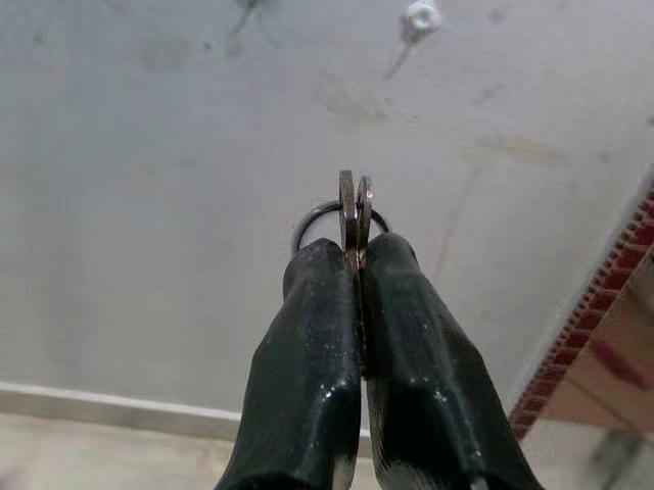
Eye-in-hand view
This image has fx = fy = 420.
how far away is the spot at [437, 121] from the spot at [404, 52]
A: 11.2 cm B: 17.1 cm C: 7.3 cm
A
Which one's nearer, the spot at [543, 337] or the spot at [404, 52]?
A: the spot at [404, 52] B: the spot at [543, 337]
A
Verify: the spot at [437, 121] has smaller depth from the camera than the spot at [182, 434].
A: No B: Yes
B
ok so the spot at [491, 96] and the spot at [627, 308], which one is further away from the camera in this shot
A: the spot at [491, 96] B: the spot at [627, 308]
B
